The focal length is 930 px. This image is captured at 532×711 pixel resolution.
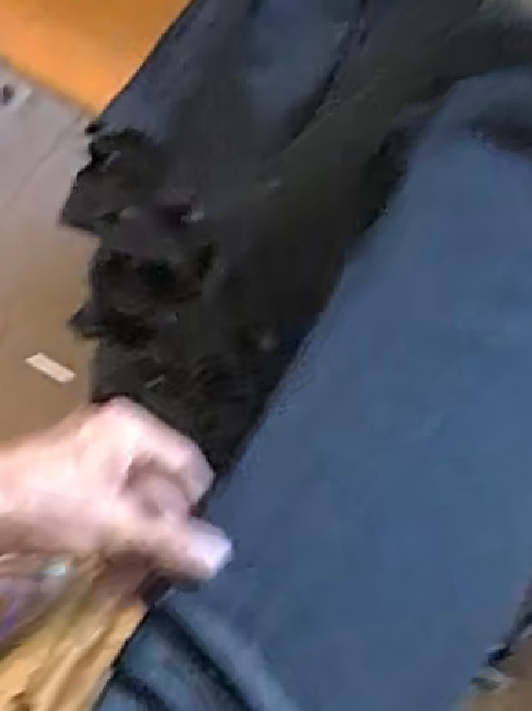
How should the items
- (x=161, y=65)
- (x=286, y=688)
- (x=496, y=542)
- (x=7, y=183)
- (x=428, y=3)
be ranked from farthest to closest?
1. (x=7, y=183)
2. (x=161, y=65)
3. (x=428, y=3)
4. (x=496, y=542)
5. (x=286, y=688)

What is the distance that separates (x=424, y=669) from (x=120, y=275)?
70.8cm

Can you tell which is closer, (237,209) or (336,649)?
(336,649)

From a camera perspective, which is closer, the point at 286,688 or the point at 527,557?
the point at 286,688

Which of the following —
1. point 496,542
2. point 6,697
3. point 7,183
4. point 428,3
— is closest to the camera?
point 496,542

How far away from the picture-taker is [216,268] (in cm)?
105.6

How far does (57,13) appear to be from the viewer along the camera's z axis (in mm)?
1818

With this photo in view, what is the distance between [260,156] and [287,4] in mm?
171

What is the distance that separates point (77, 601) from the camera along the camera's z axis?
49.77 inches

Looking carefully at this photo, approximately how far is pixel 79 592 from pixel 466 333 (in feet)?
2.932

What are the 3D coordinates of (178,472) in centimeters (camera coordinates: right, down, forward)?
(-4.5, 6.0, 48.1)

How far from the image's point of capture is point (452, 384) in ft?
1.696

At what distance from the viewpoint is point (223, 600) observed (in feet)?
1.488

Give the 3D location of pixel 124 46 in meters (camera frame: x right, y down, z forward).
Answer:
(-0.279, -0.611, 1.817)

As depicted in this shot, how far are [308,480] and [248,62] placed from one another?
646mm

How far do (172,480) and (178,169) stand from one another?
1.940 ft

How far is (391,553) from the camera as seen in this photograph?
48.8 cm

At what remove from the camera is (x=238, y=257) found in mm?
1042

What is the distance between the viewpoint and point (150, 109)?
3.440ft

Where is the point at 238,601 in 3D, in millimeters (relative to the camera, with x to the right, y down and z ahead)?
(-13, 120, 456)

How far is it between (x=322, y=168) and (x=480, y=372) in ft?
1.637

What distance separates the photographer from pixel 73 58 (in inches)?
72.34

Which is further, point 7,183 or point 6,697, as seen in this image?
point 7,183
